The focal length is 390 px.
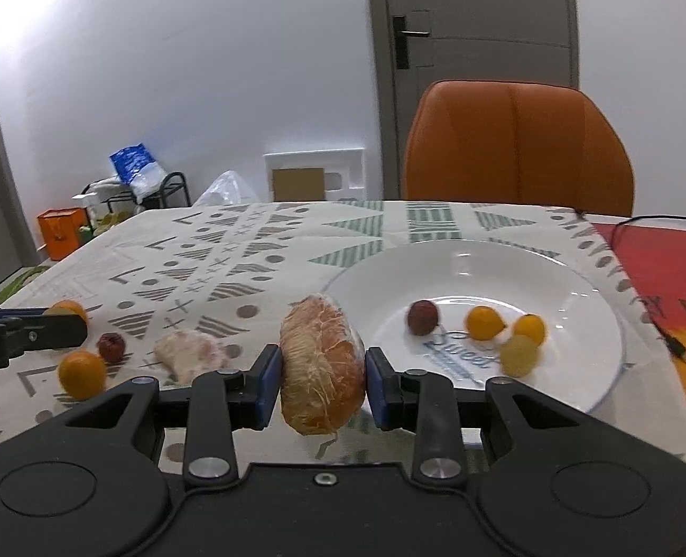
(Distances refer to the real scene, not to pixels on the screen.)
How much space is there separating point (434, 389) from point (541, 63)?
173.0cm

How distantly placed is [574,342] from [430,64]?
59.62 inches

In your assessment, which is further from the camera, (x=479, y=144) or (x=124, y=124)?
(x=124, y=124)

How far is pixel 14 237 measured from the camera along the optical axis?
2.058 meters

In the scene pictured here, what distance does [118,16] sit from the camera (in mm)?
1464

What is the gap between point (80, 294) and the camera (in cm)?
37.0

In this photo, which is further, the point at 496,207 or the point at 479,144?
the point at 479,144

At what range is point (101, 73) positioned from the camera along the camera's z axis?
5.386 feet

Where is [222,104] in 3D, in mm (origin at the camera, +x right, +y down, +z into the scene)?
(-558, -811, 1657)

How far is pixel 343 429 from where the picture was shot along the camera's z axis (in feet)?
0.708

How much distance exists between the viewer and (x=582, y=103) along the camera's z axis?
63.5 cm

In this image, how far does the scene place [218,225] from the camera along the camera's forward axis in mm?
503

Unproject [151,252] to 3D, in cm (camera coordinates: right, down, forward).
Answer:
(-23.8, -3.1, 45.0)

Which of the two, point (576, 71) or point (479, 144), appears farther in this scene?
point (576, 71)

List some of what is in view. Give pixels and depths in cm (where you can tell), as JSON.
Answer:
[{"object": "white plate", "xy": [579, 291], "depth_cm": 25.5}, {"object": "orange chair", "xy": [518, 149], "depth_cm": 69.9}, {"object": "red mat", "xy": [674, 270]}, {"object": "black cable", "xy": [674, 344]}, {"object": "dark red fruit", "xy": [111, 347], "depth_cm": 26.9}, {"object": "pale peeled segment", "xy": [193, 355], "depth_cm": 25.9}]

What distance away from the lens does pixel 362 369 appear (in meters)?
0.130

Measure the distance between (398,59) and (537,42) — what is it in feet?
1.999

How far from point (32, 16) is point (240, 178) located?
190.0cm
